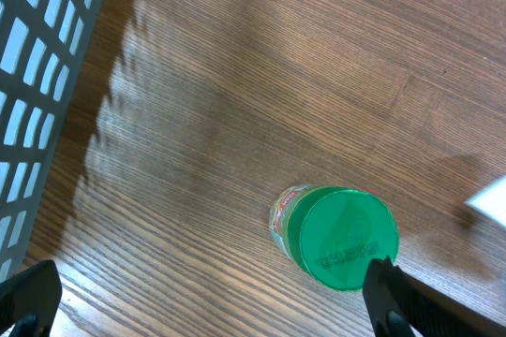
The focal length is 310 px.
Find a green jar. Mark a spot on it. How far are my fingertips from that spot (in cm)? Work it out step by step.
Where the fingertips would meet: at (210, 277), depth: about 9.5 cm
Green jar: at (332, 225), depth: about 19.2 cm
Ahead = object depth - fingertip depth = 19.2 - 9.5 = 9.7 cm
Right of the fingertips: about 7.6 cm
Down from the fingertips: about 0.1 cm
Total distance = sqrt(ahead^2 + right^2 + down^2) = sqrt(9.7^2 + 7.6^2 + 0.1^2) = 12.3 cm
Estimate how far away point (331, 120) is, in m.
0.280
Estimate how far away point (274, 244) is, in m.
0.275
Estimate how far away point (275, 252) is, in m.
0.275
